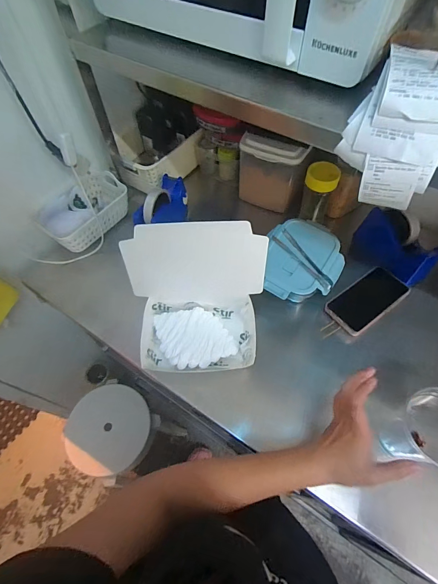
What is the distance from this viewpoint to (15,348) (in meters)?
0.804

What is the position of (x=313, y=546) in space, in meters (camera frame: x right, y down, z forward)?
(0.145, 0.391, 0.466)

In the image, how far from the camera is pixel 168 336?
53.7cm

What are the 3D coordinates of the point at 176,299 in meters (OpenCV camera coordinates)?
(-0.081, 0.015, 0.570)

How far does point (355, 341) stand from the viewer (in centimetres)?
57.7

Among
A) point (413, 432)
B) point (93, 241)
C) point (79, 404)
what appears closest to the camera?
point (413, 432)

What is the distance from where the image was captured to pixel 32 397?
958 millimetres

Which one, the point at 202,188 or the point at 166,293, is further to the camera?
the point at 202,188

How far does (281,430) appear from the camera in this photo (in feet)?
1.836

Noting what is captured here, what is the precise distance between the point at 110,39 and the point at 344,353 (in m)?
0.713

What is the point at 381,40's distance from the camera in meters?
0.346

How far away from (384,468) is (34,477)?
1232 millimetres

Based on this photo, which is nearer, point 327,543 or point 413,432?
point 413,432

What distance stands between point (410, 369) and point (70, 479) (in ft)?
3.927

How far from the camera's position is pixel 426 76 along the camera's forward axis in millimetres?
293

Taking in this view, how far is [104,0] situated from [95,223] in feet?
1.193

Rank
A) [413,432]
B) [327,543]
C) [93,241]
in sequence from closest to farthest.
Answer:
[413,432] → [93,241] → [327,543]

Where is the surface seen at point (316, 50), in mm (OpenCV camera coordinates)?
(117, -289, 362)

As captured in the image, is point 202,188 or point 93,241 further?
point 202,188

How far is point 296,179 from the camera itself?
2.089 ft

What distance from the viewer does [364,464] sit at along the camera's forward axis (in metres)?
0.352

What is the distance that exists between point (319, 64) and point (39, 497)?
1.448 m

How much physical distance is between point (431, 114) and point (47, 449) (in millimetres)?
1416
